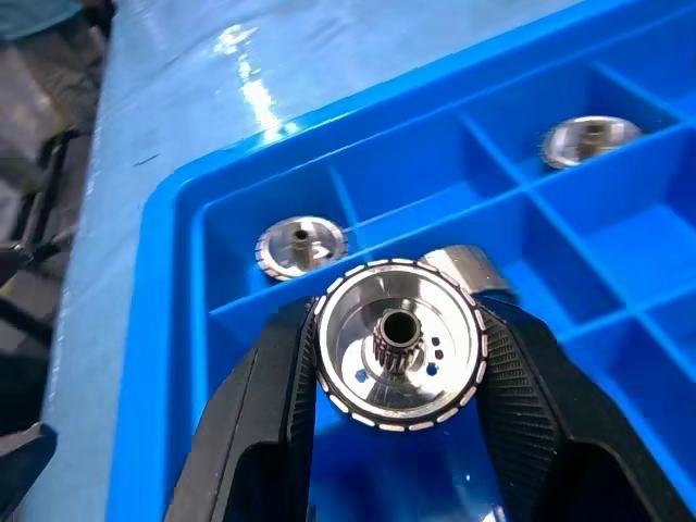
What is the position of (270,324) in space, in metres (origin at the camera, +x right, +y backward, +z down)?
(-0.014, -0.084, 0.013)

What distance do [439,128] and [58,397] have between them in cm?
20.4

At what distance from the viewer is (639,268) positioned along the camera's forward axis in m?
0.151

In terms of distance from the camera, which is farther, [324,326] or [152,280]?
[152,280]

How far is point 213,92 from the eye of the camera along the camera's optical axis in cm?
35.8

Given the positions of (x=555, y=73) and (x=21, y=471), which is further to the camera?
(x=555, y=73)

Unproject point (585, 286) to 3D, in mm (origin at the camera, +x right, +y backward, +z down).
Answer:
(73, -128, 8)

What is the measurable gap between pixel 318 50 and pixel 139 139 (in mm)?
161

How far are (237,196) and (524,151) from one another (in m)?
0.120

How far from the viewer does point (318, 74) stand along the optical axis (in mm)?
324

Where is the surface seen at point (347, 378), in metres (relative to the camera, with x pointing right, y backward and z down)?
(0.001, -0.086, 0.024)

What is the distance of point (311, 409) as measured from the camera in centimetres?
7.8

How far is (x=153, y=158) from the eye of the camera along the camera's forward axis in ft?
1.039

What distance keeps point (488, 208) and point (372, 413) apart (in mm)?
85

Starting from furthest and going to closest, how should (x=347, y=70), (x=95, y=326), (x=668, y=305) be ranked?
1. (x=347, y=70)
2. (x=95, y=326)
3. (x=668, y=305)

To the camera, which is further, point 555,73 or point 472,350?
point 555,73

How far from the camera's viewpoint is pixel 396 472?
0.127 metres

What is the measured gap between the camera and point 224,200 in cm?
16.6

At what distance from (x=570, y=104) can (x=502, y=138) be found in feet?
0.096

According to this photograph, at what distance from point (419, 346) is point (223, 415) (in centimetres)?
3.9

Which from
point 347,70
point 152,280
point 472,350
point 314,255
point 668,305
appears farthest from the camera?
point 347,70

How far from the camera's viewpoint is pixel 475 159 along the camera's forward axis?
170mm

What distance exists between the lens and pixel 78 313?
0.229 meters
